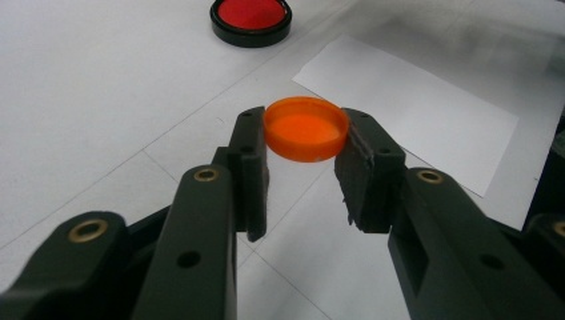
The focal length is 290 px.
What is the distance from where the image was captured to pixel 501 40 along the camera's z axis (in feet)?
0.884

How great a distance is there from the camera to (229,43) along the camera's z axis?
235 mm

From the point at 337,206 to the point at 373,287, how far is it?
4.5cm

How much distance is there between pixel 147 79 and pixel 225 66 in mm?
58

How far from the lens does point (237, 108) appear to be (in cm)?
19.9

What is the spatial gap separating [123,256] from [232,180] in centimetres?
3.0

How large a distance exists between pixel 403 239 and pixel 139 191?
0.139 meters

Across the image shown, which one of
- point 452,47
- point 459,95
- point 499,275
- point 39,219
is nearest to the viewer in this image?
point 499,275

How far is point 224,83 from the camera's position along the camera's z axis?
21.1 cm

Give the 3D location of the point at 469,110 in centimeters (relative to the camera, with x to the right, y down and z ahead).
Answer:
(14.0, -3.8, 21.6)

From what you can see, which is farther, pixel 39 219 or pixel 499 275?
pixel 39 219

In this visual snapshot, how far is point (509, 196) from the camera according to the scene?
0.177 m

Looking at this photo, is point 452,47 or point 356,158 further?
point 452,47

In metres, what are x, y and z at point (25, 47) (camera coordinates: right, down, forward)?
(-0.193, -0.085, 0.216)

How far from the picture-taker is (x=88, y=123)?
7.20 inches

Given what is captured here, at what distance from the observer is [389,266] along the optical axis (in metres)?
0.149

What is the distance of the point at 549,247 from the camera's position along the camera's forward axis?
6.1 centimetres

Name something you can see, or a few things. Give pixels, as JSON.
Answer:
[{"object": "small round orange plastic cap", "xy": [307, 130]}]
